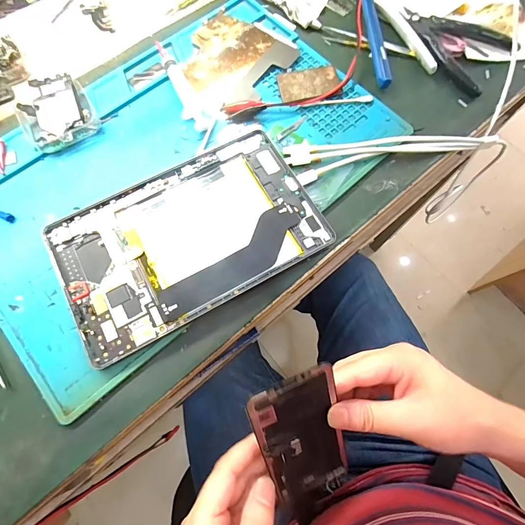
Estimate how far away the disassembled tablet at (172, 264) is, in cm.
27.0
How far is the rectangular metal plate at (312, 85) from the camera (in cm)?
32.5
